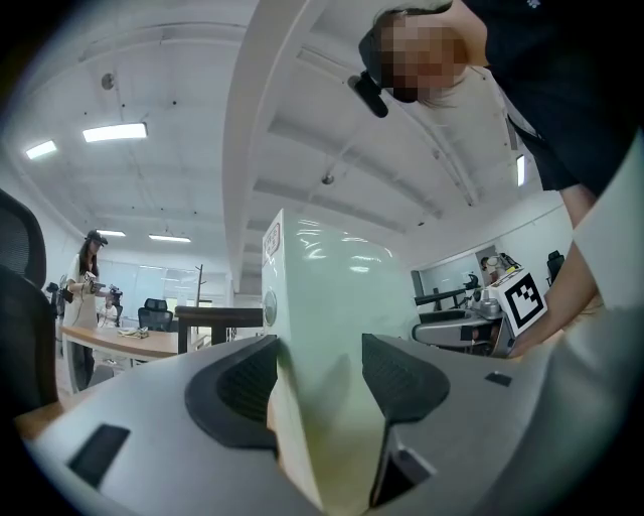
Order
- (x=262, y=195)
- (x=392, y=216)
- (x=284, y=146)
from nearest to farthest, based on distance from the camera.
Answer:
(x=284, y=146), (x=262, y=195), (x=392, y=216)

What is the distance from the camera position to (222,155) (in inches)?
38.63

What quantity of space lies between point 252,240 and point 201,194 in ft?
7.645

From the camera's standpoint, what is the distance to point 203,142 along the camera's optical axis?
1918 mm

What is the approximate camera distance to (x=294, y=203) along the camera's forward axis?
3852mm

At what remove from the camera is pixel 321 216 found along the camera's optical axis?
4516 mm

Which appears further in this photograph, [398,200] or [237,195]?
[398,200]

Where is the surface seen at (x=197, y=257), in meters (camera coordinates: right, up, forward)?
(-4.418, 0.076, 4.609)

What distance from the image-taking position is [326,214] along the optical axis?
14.583 feet

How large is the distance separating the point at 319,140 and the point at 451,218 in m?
5.172

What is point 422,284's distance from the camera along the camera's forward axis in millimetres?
6110

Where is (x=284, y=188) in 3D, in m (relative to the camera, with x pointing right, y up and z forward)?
(-0.879, 1.709, 3.434)

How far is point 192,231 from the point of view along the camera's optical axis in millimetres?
4088

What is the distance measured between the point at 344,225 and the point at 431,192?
2864mm

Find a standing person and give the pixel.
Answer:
[87, 271]

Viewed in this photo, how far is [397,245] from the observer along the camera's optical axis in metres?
6.151

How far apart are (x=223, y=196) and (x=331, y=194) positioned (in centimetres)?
283.0

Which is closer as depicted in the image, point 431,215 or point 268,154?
point 268,154
